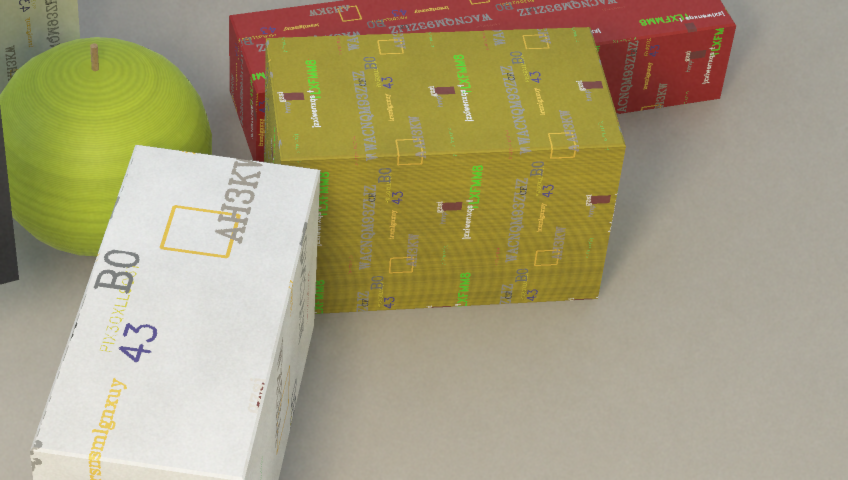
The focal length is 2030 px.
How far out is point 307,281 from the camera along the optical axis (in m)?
0.668

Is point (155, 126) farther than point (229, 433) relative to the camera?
Yes

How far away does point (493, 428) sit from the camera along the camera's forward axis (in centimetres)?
68.6

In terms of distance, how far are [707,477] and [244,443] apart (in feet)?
0.584

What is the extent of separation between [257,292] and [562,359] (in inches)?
5.41

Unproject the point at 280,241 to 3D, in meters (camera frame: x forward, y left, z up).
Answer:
(0.634, 0.045, 0.000)

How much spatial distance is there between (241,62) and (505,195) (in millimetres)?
132

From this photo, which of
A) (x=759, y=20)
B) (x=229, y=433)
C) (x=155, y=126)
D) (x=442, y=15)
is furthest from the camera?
(x=759, y=20)

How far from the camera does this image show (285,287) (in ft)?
2.036

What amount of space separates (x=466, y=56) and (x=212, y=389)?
0.572 feet

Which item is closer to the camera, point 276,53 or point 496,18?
point 276,53

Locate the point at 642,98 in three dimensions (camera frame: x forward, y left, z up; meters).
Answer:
(0.801, -0.086, 0.056)

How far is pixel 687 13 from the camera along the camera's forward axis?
78.9 cm

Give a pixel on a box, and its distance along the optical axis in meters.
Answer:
(450, 164), 0.673 meters

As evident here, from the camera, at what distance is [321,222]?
2.245 ft

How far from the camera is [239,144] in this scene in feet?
2.550

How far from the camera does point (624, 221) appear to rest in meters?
0.761

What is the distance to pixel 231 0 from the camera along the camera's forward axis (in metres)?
0.839
